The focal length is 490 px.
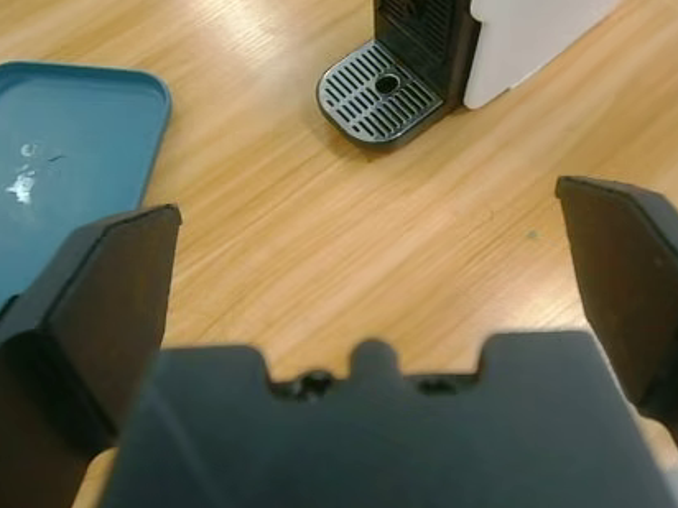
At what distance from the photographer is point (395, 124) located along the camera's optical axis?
0.361 meters

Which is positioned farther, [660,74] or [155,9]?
[155,9]

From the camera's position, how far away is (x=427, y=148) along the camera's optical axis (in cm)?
38.1

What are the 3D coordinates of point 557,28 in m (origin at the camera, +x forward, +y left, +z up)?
(0.361, -0.166, 0.172)

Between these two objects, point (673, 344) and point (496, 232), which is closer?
point (673, 344)

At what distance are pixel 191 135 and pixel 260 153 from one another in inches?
2.37

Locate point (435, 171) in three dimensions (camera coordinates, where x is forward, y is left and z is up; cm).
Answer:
(37.3, -7.5, 6.4)

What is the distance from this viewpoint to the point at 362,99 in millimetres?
370

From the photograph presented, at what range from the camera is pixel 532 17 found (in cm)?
32.1

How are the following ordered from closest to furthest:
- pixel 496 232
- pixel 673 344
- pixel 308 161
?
1. pixel 673 344
2. pixel 496 232
3. pixel 308 161

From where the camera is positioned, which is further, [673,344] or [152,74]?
[152,74]

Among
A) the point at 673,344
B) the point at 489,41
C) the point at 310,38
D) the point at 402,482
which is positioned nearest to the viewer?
the point at 402,482

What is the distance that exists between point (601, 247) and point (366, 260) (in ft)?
0.848

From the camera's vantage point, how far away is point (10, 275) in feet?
1.194

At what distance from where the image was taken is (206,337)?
1.118 feet

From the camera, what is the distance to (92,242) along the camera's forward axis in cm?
9.0

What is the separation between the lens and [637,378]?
84 millimetres

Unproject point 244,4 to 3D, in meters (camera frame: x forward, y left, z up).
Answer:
(0.445, 0.086, 0.228)

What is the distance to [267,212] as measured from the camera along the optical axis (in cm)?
37.1

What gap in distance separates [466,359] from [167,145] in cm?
28.3

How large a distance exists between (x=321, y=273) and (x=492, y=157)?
16.2 cm

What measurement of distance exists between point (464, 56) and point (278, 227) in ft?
0.586

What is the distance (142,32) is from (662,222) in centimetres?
46.8
